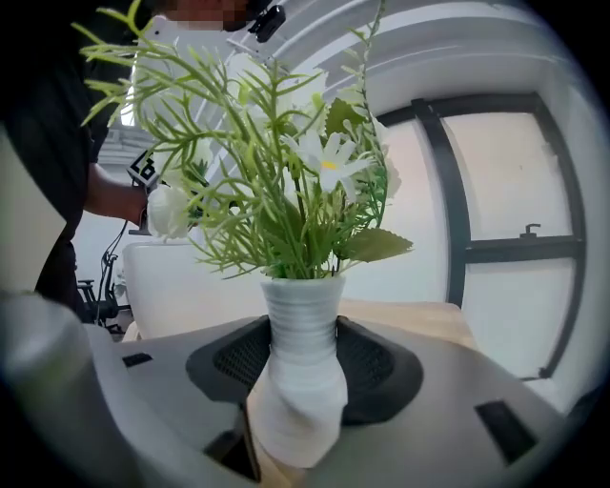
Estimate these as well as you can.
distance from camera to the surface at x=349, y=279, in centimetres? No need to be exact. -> The camera is 94 cm from the surface at x=349, y=279.
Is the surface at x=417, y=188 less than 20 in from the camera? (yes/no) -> No
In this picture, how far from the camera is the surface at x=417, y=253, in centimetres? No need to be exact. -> Close to 66 cm.
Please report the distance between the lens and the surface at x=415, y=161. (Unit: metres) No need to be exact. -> Depth: 0.63 m.
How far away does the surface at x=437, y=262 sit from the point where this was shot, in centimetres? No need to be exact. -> Around 59 cm.
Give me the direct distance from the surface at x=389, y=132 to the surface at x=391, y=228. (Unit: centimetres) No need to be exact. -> About 63 cm.
